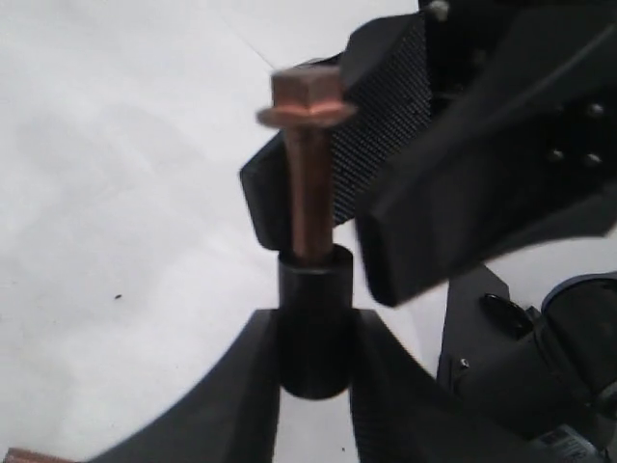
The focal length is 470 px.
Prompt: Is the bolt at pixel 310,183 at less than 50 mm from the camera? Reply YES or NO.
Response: NO.

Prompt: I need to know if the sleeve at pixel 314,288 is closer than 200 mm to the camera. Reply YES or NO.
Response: YES.

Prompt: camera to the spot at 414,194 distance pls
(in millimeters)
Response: 98 mm.

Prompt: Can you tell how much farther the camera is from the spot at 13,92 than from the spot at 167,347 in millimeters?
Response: 72 mm.

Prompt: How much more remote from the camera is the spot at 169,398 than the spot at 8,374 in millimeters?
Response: 38 mm.

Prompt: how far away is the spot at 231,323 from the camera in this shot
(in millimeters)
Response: 320 mm.

